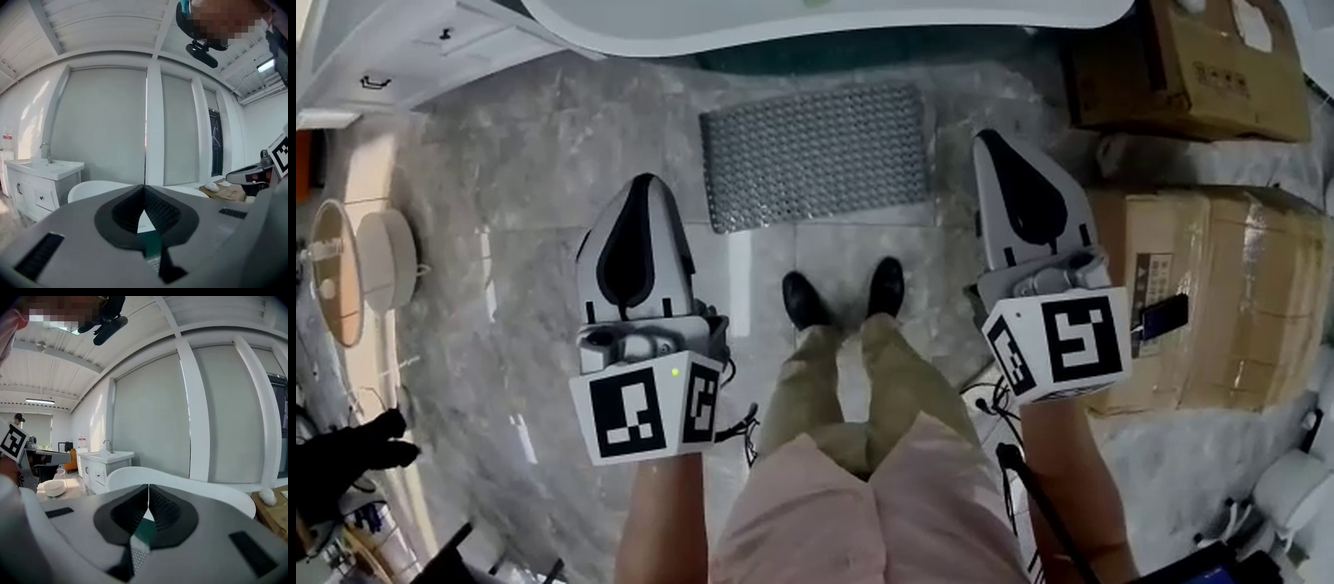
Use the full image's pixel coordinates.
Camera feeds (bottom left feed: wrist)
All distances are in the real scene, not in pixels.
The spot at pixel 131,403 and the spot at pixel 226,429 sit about one thousand five hundred ninety-six millimetres from each other.
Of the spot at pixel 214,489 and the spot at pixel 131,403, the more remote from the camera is the spot at pixel 131,403.
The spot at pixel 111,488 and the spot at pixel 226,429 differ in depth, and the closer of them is the spot at pixel 111,488.
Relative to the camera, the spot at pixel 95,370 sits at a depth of one thousand six hundred fifty-six millimetres.
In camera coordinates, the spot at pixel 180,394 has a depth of one thousand eighty-five millimetres.
